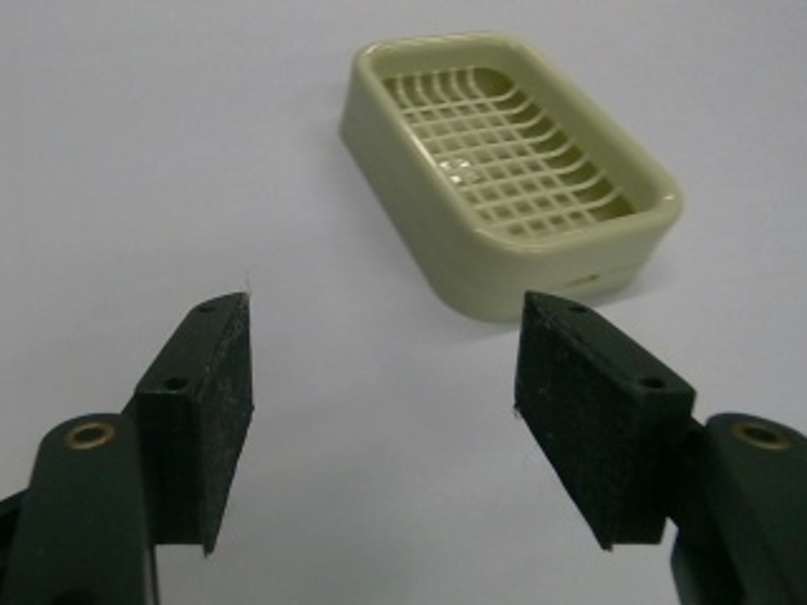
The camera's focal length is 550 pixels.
Give me the width of the soap dish, please.
A) 5.2 in
B) 2.9 in
C) 9.3 in
Answer: A)
How far does the soap dish lie from the point of view of this shot?
A) 16.4 in
B) 4.0 in
C) 8.1 in
D) 33.3 in
Answer: C)
